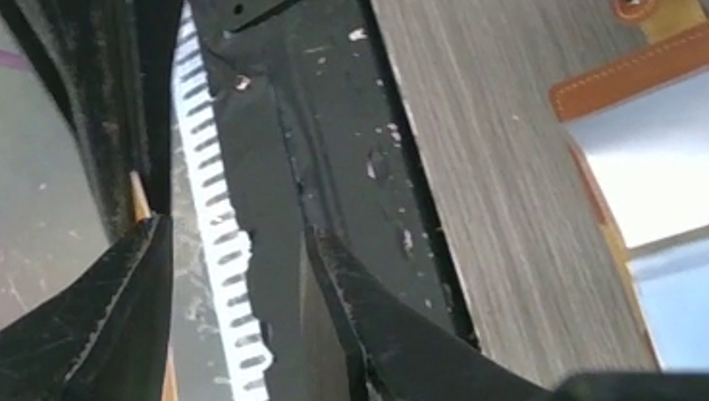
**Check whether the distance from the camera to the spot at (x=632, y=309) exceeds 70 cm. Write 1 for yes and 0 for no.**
0

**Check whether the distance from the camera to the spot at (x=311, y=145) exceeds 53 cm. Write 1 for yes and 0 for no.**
0

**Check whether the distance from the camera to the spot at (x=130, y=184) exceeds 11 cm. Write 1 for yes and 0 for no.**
1

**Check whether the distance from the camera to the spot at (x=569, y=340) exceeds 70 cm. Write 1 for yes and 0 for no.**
0

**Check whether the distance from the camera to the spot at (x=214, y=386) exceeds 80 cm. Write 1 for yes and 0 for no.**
0

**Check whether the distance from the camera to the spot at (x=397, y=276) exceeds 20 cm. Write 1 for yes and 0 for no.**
1

